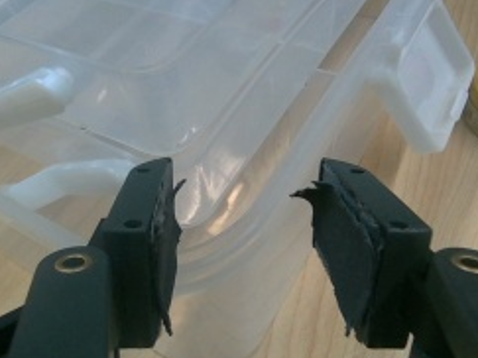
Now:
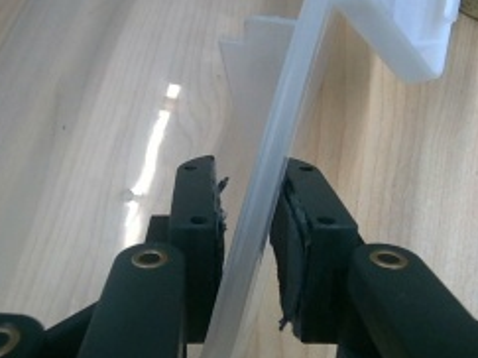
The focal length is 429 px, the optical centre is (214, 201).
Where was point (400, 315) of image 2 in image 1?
on the gripper
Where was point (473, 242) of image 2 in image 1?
hidden
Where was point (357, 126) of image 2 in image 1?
hidden
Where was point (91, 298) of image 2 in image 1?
hidden
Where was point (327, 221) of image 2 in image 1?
on the gripper
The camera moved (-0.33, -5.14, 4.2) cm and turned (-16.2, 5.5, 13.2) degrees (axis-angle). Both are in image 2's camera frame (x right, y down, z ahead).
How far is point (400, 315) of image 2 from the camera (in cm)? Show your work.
In image 1: it moves with the camera, so can't triangulate
Estimated depth ≈ 6.2 cm
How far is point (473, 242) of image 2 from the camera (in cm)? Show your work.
In image 1: hidden, so can't triangulate
Estimated depth ≈ 16.4 cm
